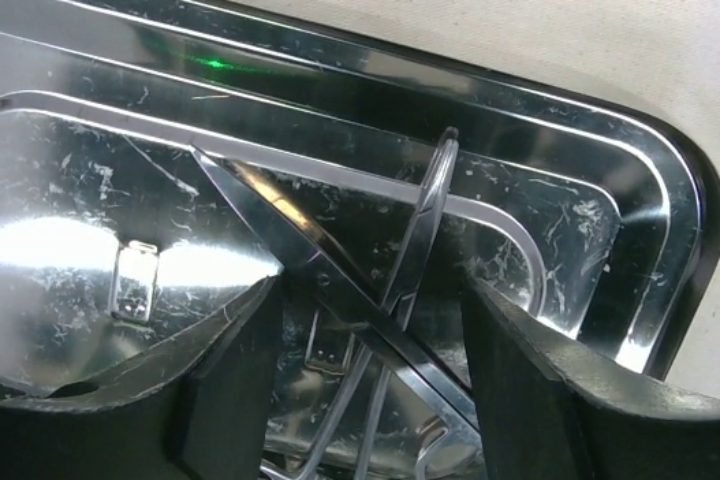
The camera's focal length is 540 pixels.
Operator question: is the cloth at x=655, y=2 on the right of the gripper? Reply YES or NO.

YES

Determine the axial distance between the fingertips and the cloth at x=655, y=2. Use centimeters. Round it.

Approx. 5 cm.

